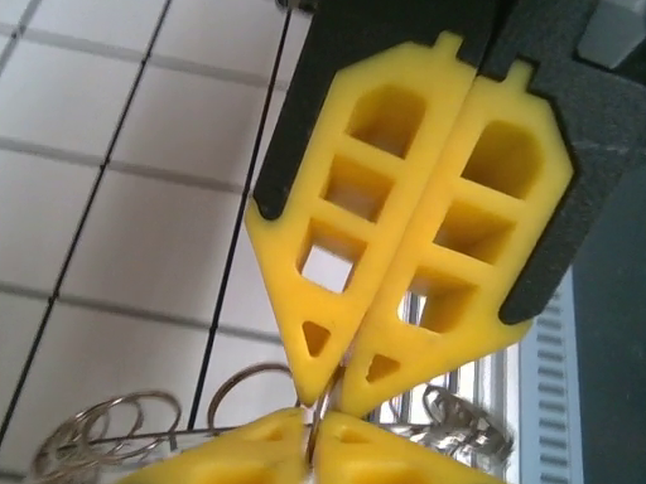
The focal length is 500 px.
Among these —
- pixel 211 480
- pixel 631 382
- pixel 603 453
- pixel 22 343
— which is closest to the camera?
pixel 211 480

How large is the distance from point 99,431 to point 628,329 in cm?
34.9

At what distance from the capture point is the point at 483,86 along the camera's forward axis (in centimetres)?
7.6

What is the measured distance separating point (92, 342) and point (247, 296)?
9.7 cm

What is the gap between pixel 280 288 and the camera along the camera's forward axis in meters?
0.084

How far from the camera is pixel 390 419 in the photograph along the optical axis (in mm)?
295

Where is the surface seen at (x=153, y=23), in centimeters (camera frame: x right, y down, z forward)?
(-13.8, -17.8, 40.1)

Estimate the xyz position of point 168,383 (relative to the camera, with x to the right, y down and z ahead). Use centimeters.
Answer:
(-9.1, 8.3, 28.7)

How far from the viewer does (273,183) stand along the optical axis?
8.1cm

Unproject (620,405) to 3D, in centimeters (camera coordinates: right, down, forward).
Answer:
(19.2, 10.6, 32.6)

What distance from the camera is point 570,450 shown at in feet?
1.008

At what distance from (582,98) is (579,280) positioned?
324 millimetres

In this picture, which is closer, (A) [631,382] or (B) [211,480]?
(B) [211,480]

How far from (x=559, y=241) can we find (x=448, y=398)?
249 mm

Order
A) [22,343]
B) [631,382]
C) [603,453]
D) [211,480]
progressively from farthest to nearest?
[631,382]
[603,453]
[22,343]
[211,480]

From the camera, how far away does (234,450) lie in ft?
0.239

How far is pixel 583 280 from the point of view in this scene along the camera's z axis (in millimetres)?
361

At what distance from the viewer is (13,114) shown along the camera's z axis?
0.346 m

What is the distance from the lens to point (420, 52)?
7.6 cm

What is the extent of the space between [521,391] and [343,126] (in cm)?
29.2

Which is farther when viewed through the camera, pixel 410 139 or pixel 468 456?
pixel 468 456

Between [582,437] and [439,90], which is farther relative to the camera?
[582,437]

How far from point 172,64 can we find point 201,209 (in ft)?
0.429
